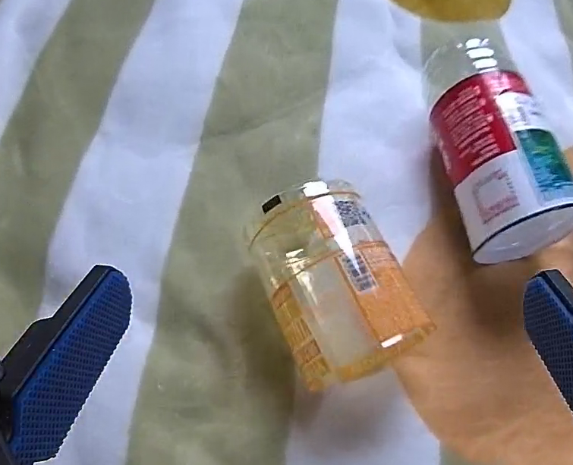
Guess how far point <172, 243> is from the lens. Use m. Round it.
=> 0.24
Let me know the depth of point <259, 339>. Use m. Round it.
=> 0.22
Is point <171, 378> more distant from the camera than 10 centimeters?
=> yes
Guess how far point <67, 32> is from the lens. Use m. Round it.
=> 0.29
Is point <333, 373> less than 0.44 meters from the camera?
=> yes
